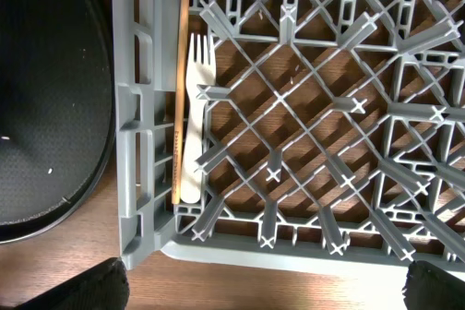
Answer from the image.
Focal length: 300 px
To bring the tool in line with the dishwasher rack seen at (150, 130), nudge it left.
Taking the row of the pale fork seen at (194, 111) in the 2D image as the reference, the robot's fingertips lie below it.
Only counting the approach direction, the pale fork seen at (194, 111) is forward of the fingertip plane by 20.2 centimeters.
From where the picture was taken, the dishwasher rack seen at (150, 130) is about 23.1 centimeters away.
